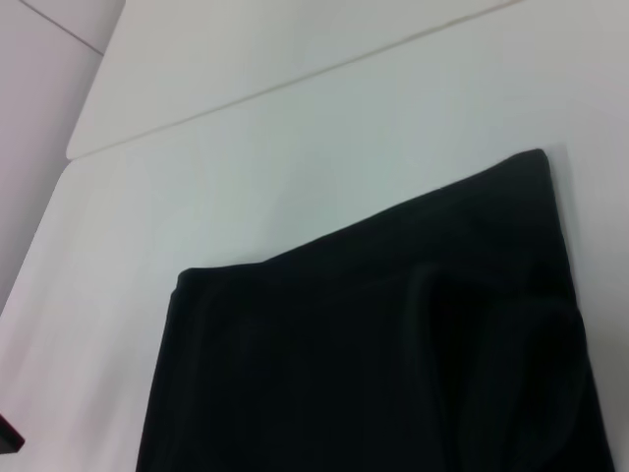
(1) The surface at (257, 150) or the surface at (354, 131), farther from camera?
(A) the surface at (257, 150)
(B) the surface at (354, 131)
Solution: A
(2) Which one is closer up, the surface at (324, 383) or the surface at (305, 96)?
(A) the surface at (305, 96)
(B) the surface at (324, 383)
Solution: B
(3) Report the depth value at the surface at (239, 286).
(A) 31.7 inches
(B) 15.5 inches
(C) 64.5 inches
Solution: B
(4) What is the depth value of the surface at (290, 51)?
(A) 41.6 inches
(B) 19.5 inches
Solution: B
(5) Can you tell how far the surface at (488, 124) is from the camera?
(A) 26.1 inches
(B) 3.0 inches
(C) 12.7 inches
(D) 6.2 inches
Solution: C
